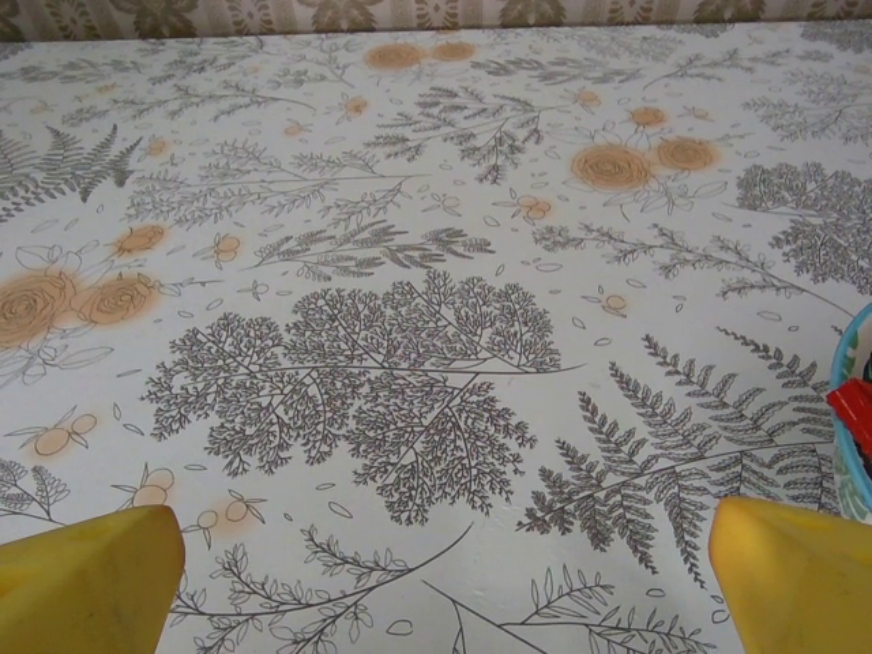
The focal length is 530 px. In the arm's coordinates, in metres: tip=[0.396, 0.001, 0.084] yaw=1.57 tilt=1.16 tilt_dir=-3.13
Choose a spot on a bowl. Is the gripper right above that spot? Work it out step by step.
Bowl: at (849, 462)
Spot straight below the gripper: (457, 622)
Error right in the image ≈ 0.090 m
Error up in the image ≈ 0.018 m
Image right, in the arm's axes = (cos(yaw), sin(yaw)) = (cos(1.57), sin(1.57)) = (0.001, 1.000)
Image up, in the arm's axes = (-sin(yaw), cos(yaw)) = (-1.000, 0.001)
Move = error right * image right + error up * image up = 0.090 * (0.001, 1.000) + 0.018 * (-1.000, 0.001) = (-0.018, 0.090) m
New position = tip + move = (0.396, 0.001) + (-0.018, 0.090) = (0.378, 0.091) m
Distance to move = sqrt((-0.018)^2 + 0.090^2) = 0.092 m
Lined up (within 0.02 m)? 0.092 >= 0.02, so no
